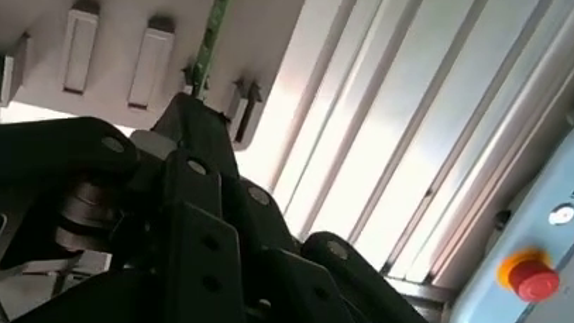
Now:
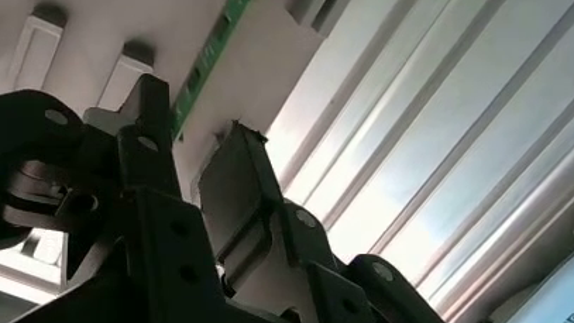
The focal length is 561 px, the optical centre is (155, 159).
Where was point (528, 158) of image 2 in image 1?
[511, 58]
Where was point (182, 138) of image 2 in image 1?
[207, 87]
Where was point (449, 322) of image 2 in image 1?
[474, 219]
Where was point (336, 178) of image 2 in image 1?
[345, 104]
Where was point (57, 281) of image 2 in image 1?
hidden
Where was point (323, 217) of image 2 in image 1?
[341, 140]
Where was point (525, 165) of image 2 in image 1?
[510, 65]
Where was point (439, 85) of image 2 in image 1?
[417, 8]
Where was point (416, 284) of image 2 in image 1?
[436, 188]
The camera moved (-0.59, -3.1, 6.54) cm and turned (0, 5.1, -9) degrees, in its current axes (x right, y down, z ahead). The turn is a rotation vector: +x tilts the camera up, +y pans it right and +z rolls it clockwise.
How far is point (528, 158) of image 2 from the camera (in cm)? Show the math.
In image 1: (511, 58)
Lens distortion: small
With the camera's turn undone = (511, 58) rotated by (0, -5.1, 9) degrees = (455, 113)
Disparity in x = 455 - 528 = -73 px
Pixels from centre = 455 - 155 = 300 px
Depth = (focal length * move right - pixels from centre * move ahead) / disparity = (561 * (-0.59) - 300 * 6.54) / (-73) = (-330.99 - 1962) / (-73) = -2292.99 / (-73) = 31.4 cm
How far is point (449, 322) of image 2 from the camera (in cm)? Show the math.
In image 1: (474, 219)
Lens distortion: small
With the camera's turn undone = (474, 219) rotated by (0, -5.1, 9) degrees = (399, 260)
Disparity in y = 260 - 322 = -62 px
Pixels from centre = 260 - 159 = 101 px
Depth = (focal length * move down - pixels from centre * move ahead) / disparity = (561 * (-3.1) - 101 * 6.54) / (-62) = (-1739.1 - 660.54) / (-62) = -2399.64 / (-62) = 38.7 cm
